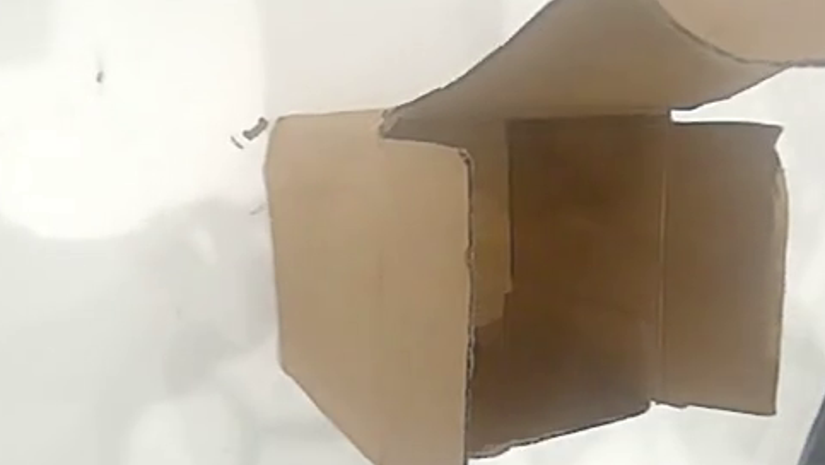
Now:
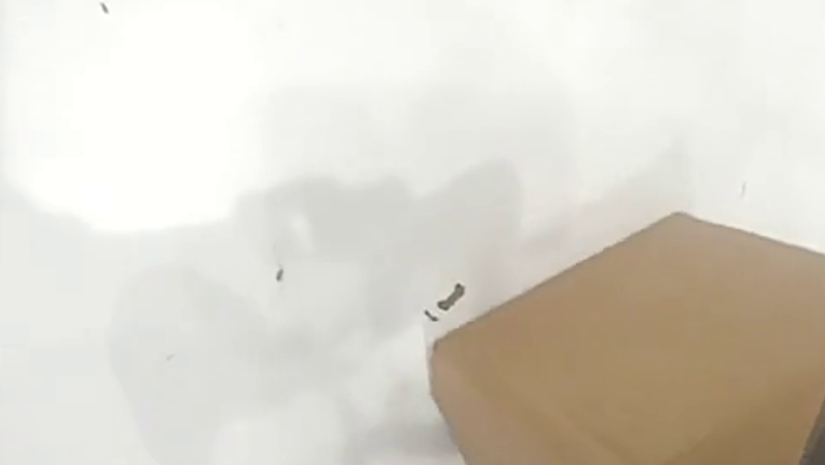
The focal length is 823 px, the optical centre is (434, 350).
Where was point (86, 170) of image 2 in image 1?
out of view
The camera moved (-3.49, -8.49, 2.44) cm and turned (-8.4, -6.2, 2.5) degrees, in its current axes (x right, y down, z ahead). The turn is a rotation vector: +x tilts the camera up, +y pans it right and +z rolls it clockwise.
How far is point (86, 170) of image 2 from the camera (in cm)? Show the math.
Same point in image 1: out of view, so can't triangulate
Depth by eye ≈ 16.9 cm
